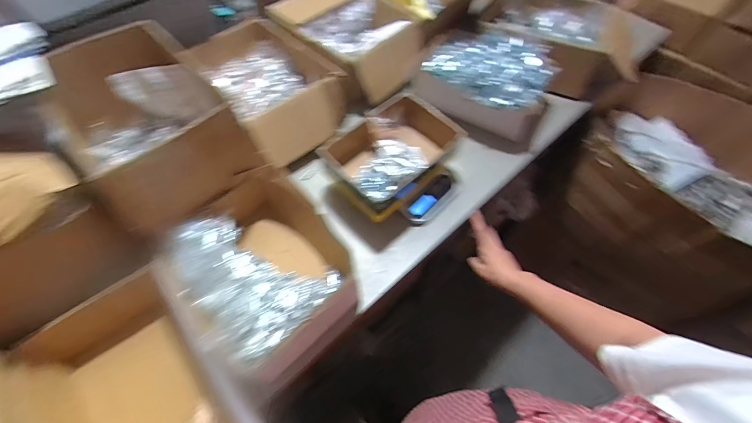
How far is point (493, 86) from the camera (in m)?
0.767
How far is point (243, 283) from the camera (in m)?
0.510
